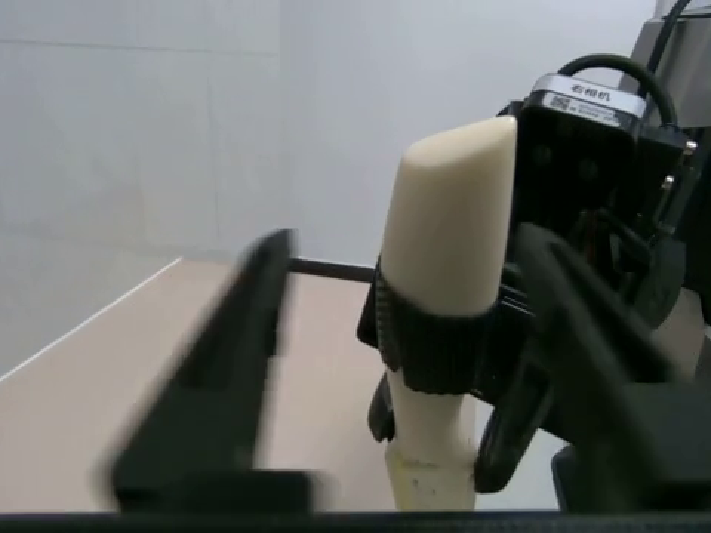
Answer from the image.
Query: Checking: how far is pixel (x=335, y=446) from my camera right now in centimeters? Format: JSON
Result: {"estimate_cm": 56.3}
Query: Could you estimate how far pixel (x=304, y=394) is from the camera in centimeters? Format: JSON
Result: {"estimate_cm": 65.2}
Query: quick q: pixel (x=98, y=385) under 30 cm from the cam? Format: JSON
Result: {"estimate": false}
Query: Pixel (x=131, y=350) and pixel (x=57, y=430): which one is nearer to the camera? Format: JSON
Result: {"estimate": "pixel (x=57, y=430)"}
